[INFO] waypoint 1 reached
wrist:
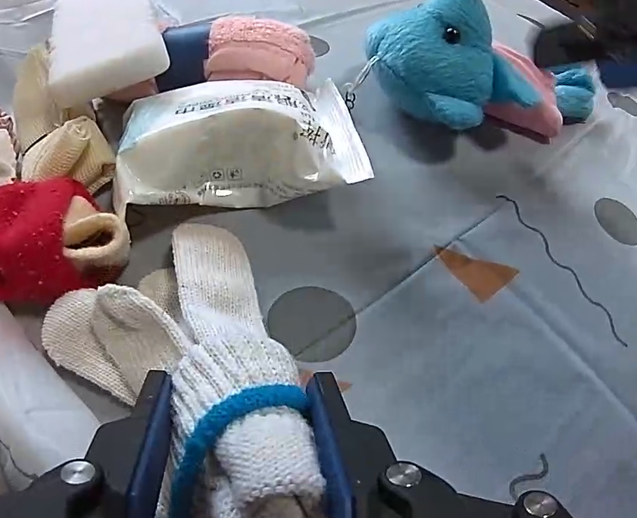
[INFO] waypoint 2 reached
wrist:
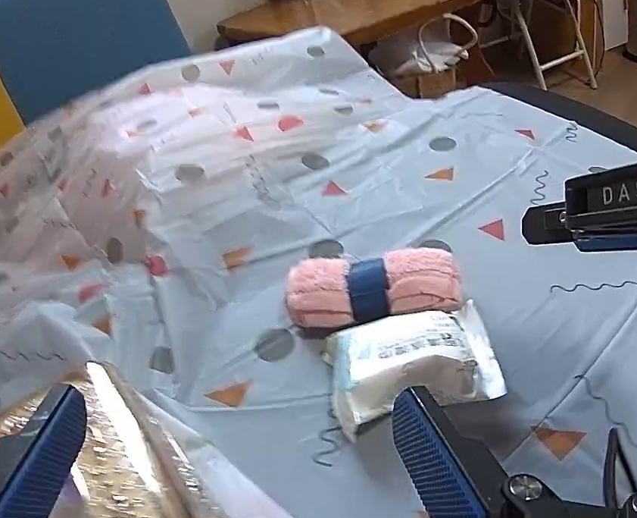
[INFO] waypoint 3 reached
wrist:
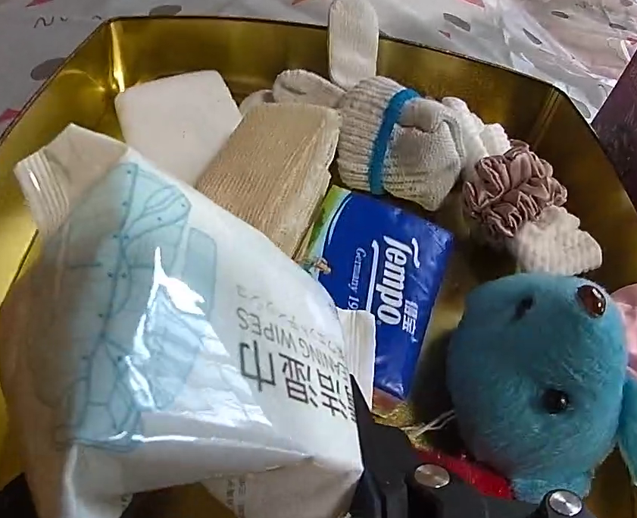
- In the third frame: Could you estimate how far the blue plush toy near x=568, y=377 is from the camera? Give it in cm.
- The depth is 11.7 cm.
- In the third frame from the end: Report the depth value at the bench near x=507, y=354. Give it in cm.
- Estimated at 16.0 cm.
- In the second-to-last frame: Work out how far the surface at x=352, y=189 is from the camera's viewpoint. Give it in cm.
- It's roughly 47.3 cm from the lens.
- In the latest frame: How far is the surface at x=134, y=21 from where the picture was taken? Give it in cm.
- Close to 22.2 cm.
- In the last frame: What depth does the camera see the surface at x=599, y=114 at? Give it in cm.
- It's about 26.5 cm away.
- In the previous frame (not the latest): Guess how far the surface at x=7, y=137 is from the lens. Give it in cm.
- Maybe 73.7 cm.
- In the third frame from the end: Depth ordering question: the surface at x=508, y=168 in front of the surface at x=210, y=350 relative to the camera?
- Nope
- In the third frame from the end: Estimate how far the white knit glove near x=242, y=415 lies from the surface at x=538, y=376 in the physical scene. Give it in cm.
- They're about 11.3 cm apart.
